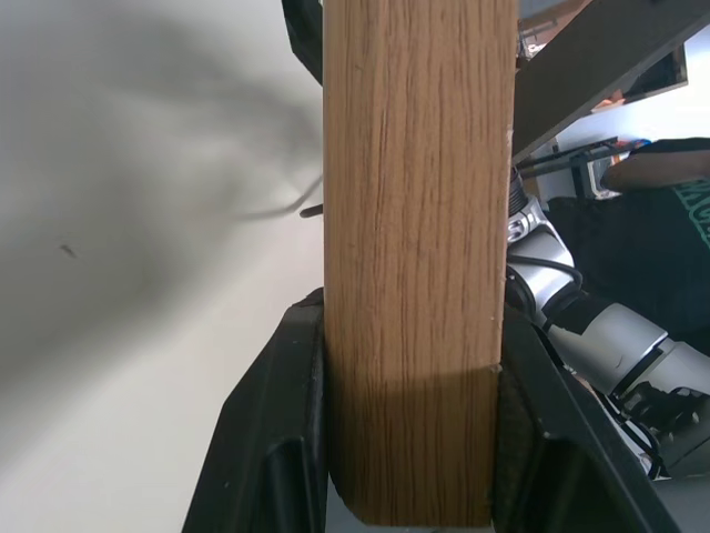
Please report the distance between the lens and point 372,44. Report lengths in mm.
roughly 64 millimeters
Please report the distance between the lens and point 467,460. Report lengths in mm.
roughly 70 millimeters
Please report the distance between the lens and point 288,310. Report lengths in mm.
roughly 82 millimeters
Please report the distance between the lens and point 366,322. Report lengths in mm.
roughly 68 millimeters
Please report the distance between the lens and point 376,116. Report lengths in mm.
roughly 65 millimeters
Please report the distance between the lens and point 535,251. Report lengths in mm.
roughly 331 millimeters
